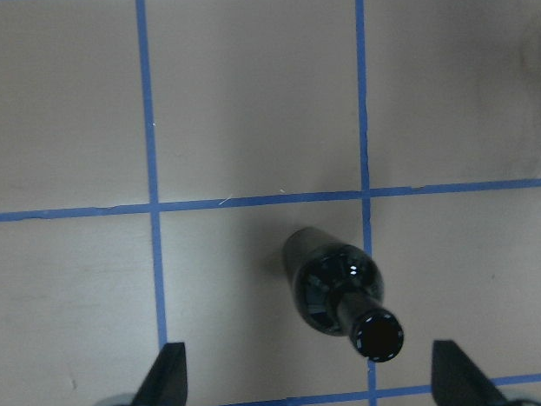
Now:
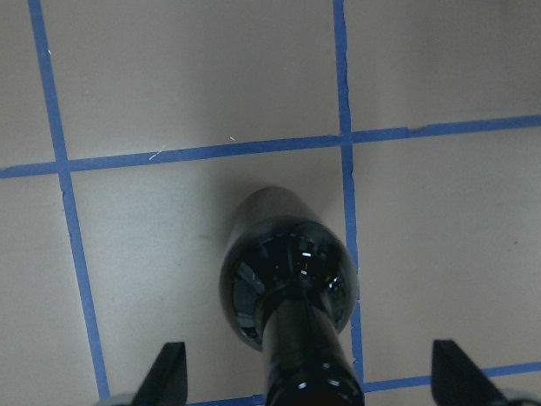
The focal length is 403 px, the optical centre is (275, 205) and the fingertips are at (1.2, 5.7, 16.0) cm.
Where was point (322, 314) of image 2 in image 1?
[370, 297]
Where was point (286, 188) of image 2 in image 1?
[320, 228]
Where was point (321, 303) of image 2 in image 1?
[367, 294]
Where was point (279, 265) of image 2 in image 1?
[335, 273]
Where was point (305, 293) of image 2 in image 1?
[356, 288]
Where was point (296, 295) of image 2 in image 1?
[351, 289]
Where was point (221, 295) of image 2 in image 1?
[294, 297]
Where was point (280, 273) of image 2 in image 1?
[337, 277]
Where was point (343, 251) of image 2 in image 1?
[374, 267]
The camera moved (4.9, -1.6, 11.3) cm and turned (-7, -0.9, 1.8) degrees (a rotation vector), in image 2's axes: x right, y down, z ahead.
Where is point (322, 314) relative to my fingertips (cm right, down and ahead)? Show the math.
Match in image 1: (370, 297)
Lens distortion: small
With the camera's turn undone = (370, 297) rotated by (7, 0.9, -1.8) degrees = (377, 244)
Disparity in y = 244 − 314 = -70 px
Pixels from centre = 244 − 205 = 39 px
Depth = (focal length × move down − pixels from centre × move ahead) / disparity = (403 × (-1.6) − 39 × 11.3) / (-70) = (-644.8 − 440.7) / (-70) = -1085.5 / (-70) = 15.5 cm
Right of the camera = (x − centre x) × depth / focal length = (322 − 275) × 15.5 / 403 = 1.8 cm
Down from the camera = (y − centre y) × depth / focal length = (314 − 205) × 15.5 / 403 = 4.2 cm
Offset = (right, down, depth) − fingertips = (1.8, 4.2, 15.5) − (1.2, 5.7, 16.0) = (0.6, -1.5, -0.5) cm
Between the fingers? maybe
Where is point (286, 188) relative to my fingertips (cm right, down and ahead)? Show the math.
Match in image 1: (320, 228)
Lens distortion: small
With the camera's turn undone = (320, 228) rotated by (7, 0.9, -1.8) degrees = (326, 177)
Disparity in x = 326 − 286 = 40 px
Pixels from centre = 326 − 275 = 51 px
Depth = (focal length × move right − pixels from centre × move ahead) / disparity = (403 × 4.9 − 51 × 11.3) / 40 = (1974.7 − 576.3) / 40 = 1398.4 / 40 = 35.0 cm
Right of the camera = (x − centre x) × depth / focal length = (286 − 275) × 35.0 / 403 = 1.0 cm
Down from the camera = (y − centre y) × depth / focal length = (188 − 205) × 35.0 / 403 = -1.5 cm
Offset = (right, down, depth) − fingertips = (1.0, -1.5, 35.0) − (1.2, 5.7, 16.0) = (-0.2, -7.2, 19.0) cm
Between the fingers? no
